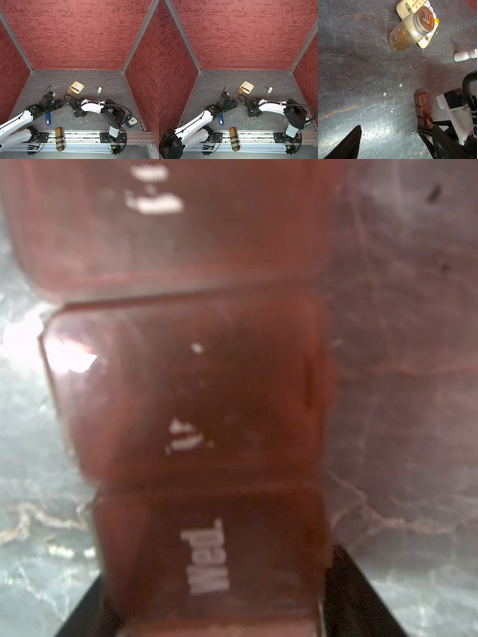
### Is pixel column 460, row 448 more than 38 millimeters from where the picture was taken? (Y/N)
Y

### Distance of pixel column 464, row 206 from the lens? Tell me briefly.
66 millimeters from the camera.

### Depth estimate for pixel column 410, row 378, please. Answer in a sentence.
Its depth is about 81 millimeters.

### Could you estimate how far pixel column 421, row 261 is from the camera? Tell me briefly.
70 millimeters, roughly.

### What is the distance between pixel column 140, row 634 and pixel column 421, row 261, measured point to point? Tell me briefly.
Roughly 84 millimeters.

### Can you estimate how far pixel column 363, row 172 is from pixel column 410, row 378? Tell me briefly.
Approximately 39 millimeters.

### how far pixel column 460, row 448 from pixel column 464, row 206
Tell me briefly.
Around 48 millimeters.

